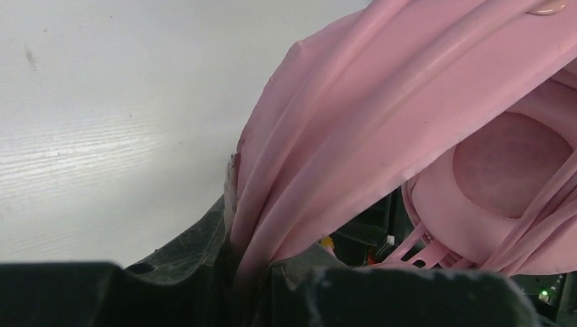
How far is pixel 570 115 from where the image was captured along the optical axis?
150 millimetres

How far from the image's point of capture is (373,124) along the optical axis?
3.18 inches

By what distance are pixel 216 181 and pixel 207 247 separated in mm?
409

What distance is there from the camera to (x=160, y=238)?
1.486 feet

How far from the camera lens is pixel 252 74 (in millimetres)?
520

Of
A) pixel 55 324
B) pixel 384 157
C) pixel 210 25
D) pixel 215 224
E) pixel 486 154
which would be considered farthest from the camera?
pixel 210 25

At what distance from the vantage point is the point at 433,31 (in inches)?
3.34

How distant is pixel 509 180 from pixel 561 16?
100 millimetres

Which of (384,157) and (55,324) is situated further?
(384,157)

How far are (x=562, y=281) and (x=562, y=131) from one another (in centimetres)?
23.9

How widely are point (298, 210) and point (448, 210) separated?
0.118 meters

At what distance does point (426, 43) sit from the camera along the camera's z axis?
8.4cm

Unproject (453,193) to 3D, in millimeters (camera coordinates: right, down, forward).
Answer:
(76, 14, 174)

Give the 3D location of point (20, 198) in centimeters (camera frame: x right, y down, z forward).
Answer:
(-29.4, 3.9, 38.5)

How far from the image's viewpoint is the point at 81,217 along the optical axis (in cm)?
41.2

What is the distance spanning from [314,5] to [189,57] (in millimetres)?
223

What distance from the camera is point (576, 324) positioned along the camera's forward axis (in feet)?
1.084

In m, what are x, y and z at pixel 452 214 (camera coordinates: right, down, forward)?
(0.077, 0.024, 0.178)

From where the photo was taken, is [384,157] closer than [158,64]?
Yes

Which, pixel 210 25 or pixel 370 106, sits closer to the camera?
pixel 370 106

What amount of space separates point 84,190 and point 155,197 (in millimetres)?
81

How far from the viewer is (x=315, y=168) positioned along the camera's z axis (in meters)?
0.083

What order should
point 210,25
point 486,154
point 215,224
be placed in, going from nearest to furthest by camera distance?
point 215,224 < point 486,154 < point 210,25
